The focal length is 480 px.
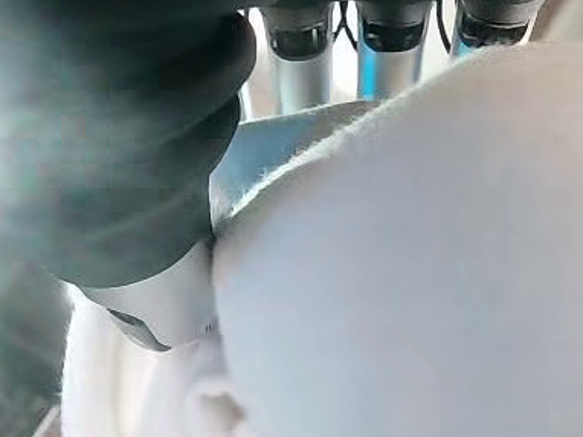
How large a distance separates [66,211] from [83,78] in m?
0.05

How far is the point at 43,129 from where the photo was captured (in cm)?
8.8

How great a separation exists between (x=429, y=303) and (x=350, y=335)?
1.2 cm

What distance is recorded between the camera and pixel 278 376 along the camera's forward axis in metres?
0.07

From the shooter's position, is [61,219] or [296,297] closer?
[296,297]

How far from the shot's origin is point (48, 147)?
0.321 feet

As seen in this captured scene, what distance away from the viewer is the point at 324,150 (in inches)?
2.73

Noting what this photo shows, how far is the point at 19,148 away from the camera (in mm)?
88

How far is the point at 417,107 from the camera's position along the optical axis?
63 millimetres

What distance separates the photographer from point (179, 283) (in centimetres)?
9.8

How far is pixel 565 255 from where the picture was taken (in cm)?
5.4

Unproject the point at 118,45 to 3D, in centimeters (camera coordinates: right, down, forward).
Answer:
(-1.8, -1.8, 5.2)

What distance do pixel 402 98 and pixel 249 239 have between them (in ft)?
0.10

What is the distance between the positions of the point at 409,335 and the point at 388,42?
106mm

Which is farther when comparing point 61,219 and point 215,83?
point 61,219

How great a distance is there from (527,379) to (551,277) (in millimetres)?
12

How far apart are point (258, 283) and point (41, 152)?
5.6cm

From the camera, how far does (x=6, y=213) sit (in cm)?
7.4

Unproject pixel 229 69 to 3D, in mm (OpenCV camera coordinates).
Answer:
(-8, -19, 63)

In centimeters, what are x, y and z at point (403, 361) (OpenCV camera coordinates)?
(1.5, 1.8, 6.0)

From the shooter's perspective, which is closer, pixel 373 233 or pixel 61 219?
pixel 373 233
